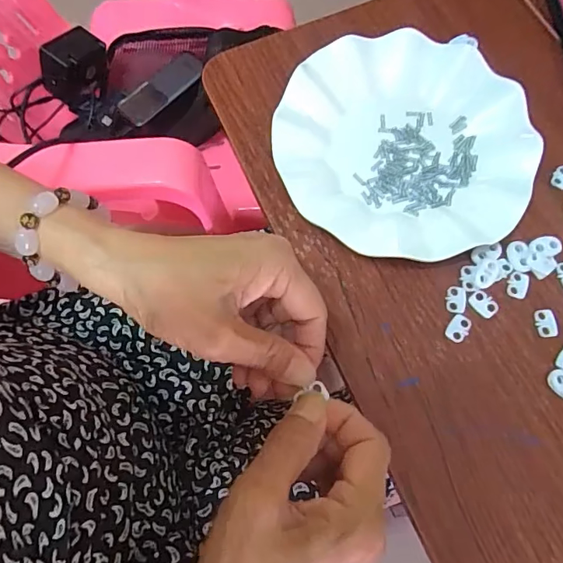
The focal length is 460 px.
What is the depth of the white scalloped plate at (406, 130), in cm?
34.4
